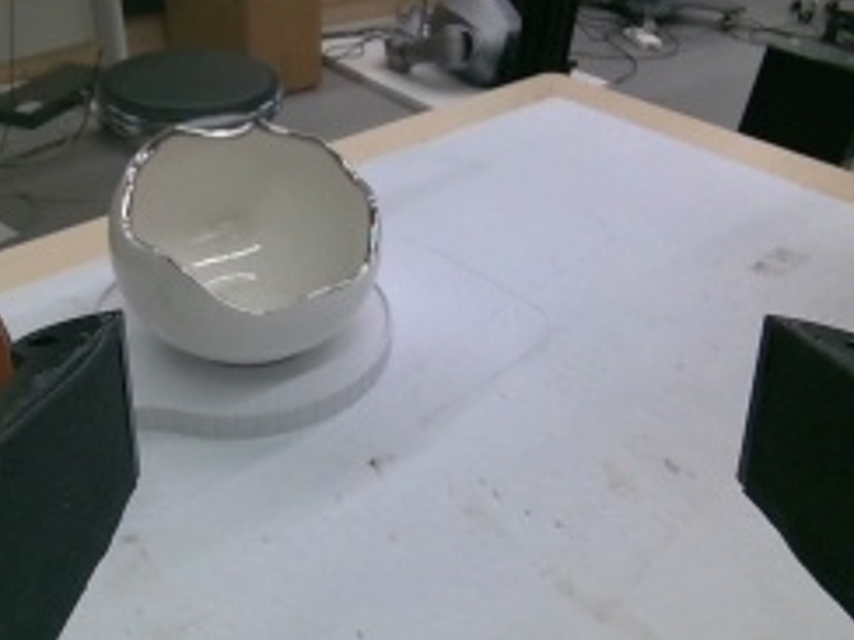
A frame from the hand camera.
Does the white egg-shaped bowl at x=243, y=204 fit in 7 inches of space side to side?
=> yes
